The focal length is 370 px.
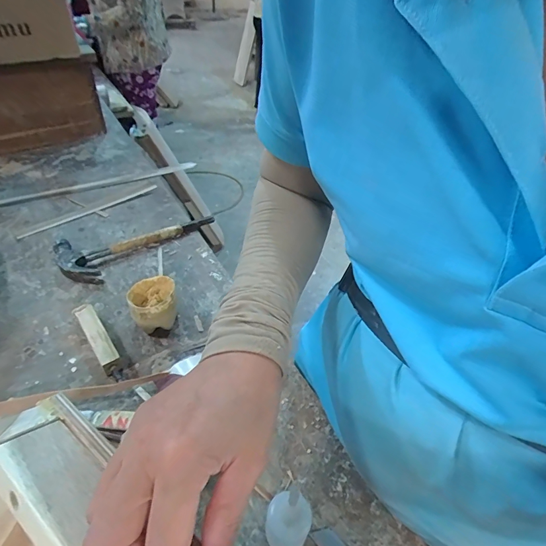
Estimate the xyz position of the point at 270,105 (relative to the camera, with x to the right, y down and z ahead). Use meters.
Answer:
(-0.002, -0.131, 0.290)

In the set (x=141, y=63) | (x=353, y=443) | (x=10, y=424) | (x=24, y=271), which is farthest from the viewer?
(x=141, y=63)

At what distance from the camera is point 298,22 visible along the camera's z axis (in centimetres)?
20.7

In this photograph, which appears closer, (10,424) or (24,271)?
(10,424)

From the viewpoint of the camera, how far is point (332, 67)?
19.4 centimetres

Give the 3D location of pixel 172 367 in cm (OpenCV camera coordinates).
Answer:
(-11.3, 10.6, 41.6)

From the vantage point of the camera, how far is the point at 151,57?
5.202 feet

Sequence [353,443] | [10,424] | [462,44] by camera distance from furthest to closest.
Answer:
1. [353,443]
2. [10,424]
3. [462,44]

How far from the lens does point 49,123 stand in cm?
78.3

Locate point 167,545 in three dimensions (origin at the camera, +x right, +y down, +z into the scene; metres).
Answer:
(-0.045, 0.116, 0.158)

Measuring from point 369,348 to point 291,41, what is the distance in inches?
8.60

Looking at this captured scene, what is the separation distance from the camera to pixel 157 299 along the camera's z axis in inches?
17.97

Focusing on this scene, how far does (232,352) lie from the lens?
22.2 centimetres

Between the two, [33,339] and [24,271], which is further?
[24,271]

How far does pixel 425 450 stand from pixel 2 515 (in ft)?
0.915

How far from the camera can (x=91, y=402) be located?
0.387 m

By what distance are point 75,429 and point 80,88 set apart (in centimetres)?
79.9

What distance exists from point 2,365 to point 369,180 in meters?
0.438

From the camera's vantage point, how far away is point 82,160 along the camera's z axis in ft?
2.548

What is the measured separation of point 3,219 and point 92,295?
0.856ft

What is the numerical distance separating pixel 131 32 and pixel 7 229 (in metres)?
1.223

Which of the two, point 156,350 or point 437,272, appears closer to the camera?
point 437,272

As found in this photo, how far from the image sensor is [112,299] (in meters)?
0.494
